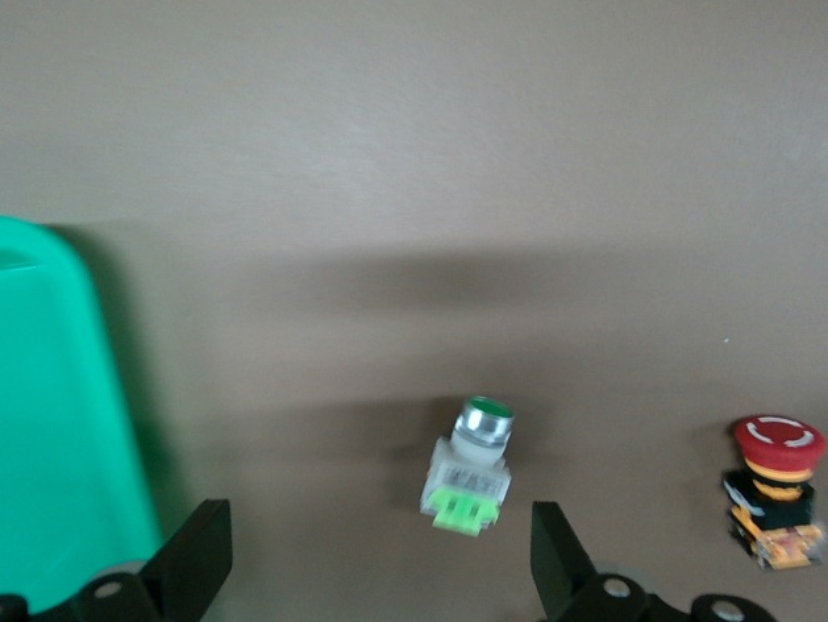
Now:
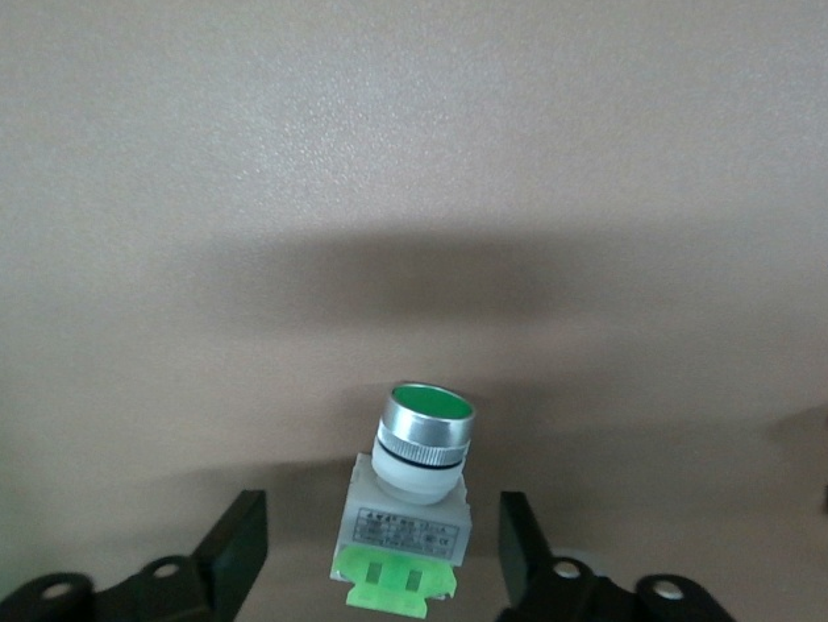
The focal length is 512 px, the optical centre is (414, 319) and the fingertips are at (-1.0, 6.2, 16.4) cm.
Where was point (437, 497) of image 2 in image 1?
[491, 463]
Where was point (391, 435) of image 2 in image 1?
[466, 427]
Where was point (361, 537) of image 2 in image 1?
[446, 485]
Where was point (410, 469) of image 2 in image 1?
[475, 447]
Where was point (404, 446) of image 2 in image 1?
[473, 433]
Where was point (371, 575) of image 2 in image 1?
[450, 507]
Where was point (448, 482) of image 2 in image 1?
[496, 455]
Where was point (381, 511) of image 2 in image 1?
[459, 470]
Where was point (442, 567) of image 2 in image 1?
[491, 504]
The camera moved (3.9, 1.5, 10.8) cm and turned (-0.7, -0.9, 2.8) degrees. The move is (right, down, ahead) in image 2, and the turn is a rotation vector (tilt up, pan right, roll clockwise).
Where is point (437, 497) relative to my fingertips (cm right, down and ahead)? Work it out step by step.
Match in image 1: (491, 463)
Lens distortion: small
Corrected for the turn = (491, 463) rotated by (0.7, 0.9, -2.8) degrees = (506, 453)
Shift in x = 506 − 437 = 69 px
Pixels from centre = 506 − 414 = 92 px
Depth = (focal length × move right − pixels from centre × move ahead) / shift = (512 × 3.9 − 92 × 10.8) / 69 = (1996.8 − 993.6) / 69 = 1003.2 / 69 = 14.5 cm
Right of the camera = (x − centre x) × depth / focal length = (437 − 414) × 14.5 / 512 = 0.7 cm
Down from the camera = (y − centre y) × depth / focal length = (497 − 319) × 14.5 / 512 = 5.0 cm
From the fingertips = (right, down, depth) − fingertips = (0.7, 5.0, 14.5) − (-1.0, 6.2, 16.4) = (1.7, -1.2, -1.9) cm
Is that point where the fingertips would close? maybe
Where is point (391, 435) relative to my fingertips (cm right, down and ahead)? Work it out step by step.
Match in image 1: (466, 427)
Lens distortion: small
Corrected for the turn = (466, 427) rotated by (0.7, 0.9, -2.8) degrees = (479, 418)
Shift in x = 479 − 391 = 88 px
Pixels from centre = 479 − 414 = 65 px
Depth = (focal length × move right − pixels from centre × move ahead) / shift = (512 × 3.9 − 65 × 10.8) / 88 = (1996.8 − 702) / 88 = 1294.8 / 88 = 14.7 cm
Right of the camera = (x − centre x) × depth / focal length = (391 − 414) × 14.7 / 512 = -0.7 cm
Down from the camera = (y − centre y) × depth / focal length = (435 − 319) × 14.7 / 512 = 3.3 cm
From the fingertips = (right, down, depth) − fingertips = (-0.7, 3.3, 14.7) − (-1.0, 6.2, 16.4) = (0.3, -2.9, -1.7) cm
Is that point where the fingertips would close? no
